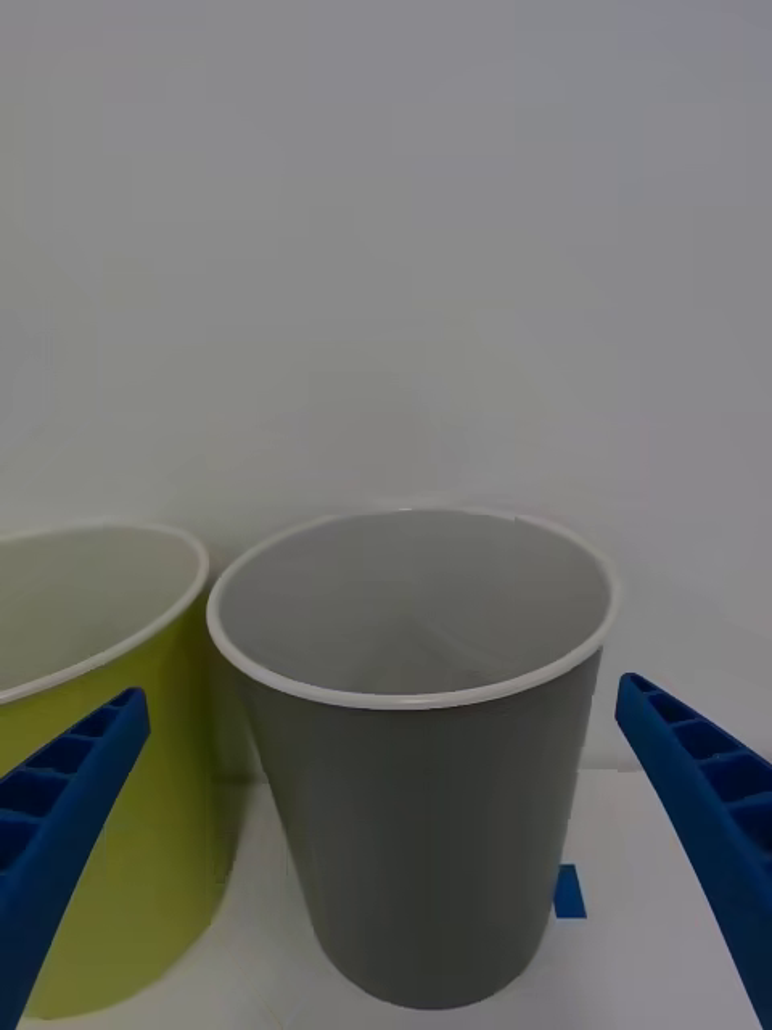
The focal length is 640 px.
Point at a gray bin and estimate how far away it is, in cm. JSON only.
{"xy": [410, 725], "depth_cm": 24.2}
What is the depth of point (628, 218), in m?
0.354
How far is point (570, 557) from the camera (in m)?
0.357
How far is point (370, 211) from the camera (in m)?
0.358
